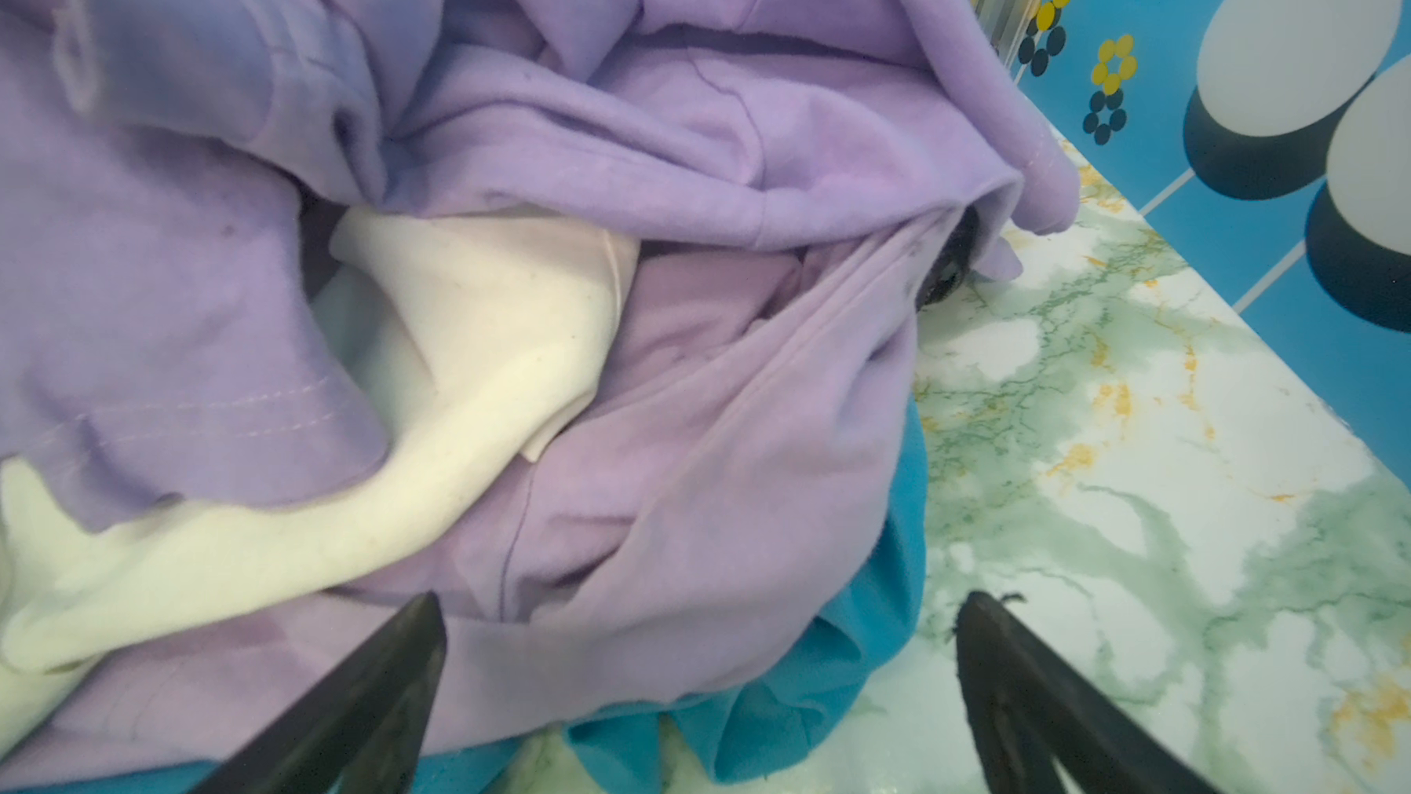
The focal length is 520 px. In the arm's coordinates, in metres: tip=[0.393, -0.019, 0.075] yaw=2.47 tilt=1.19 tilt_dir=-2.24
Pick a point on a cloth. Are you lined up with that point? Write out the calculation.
Cloth: at (754, 727)
Where the gripper would land if lowered vertically: (691, 629)
Gap right in the image ≈ 0.015 m
Gap up in the image ≈ -0.010 m
Image right, in the arm's axes = (cos(yaw), sin(yaw)) = (cos(2.47), sin(2.47)) = (-0.783, 0.622)
Image up, in the arm's axes = (-sin(yaw), cos(yaw)) = (-0.622, -0.783)
Move = gap right · image right + gap up · image up = 0.015 · (-0.783, 0.622) + (-0.010) · (-0.622, -0.783) = (-0.006, 0.017) m
Goal = tip + move = (0.393, -0.019) + (-0.006, 0.017) = (0.387, -0.002) m
Distance to move = √((-0.006)² + 0.017²) = 0.018 m
Lined up (within 0.02 m)? 0.018 < 0.02, so yes
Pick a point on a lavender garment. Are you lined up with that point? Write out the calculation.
Lavender garment: at (644, 560)
Where the gripper would land if lowered vertically: (691, 629)
Gap right in the image ≈ -0.009 m
Gap up in the image ≈ 0.010 m
Image right, in the arm's axes = (cos(yaw), sin(yaw)) = (cos(2.47), sin(2.47)) = (-0.783, 0.622)
Image up, in the arm's axes = (-sin(yaw), cos(yaw)) = (-0.622, -0.783)
Move = gap right · image right + gap up · image up = -0.009 · (-0.783, 0.622) + 0.010 · (-0.622, -0.783) = (0.001, -0.013) m
Goal = tip + move = (0.393, -0.019) + (0.001, -0.013) = (0.394, -0.032) m
Distance to move = √(0.001² + (-0.013)²) = 0.013 m
Lined up (within 0.02 m)? 0.013 < 0.02, so yes
